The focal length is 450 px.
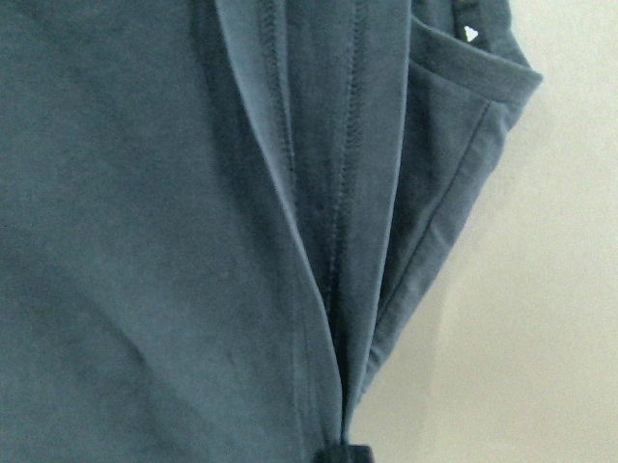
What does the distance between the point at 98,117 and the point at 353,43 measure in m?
0.10

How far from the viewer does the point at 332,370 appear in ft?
0.52

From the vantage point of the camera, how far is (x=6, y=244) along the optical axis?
16.4 centimetres

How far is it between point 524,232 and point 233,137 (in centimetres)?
13.1

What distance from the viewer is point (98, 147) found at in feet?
0.55

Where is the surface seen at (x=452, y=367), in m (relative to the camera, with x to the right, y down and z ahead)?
(0.060, 0.059, 0.190)

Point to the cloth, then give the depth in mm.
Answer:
[146, 242], 168 mm

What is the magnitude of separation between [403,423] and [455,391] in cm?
2.6

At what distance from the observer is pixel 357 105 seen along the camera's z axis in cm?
17.5

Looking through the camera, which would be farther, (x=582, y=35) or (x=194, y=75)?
(x=582, y=35)

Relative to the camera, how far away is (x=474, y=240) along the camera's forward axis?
19.1cm

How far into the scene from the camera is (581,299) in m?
0.20

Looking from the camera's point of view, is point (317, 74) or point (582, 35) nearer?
point (317, 74)

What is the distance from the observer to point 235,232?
172 mm

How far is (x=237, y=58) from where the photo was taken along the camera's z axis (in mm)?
171

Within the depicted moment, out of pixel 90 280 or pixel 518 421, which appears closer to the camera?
pixel 90 280

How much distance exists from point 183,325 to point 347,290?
63 millimetres

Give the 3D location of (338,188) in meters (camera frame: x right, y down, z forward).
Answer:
(0.011, -0.016, 0.172)
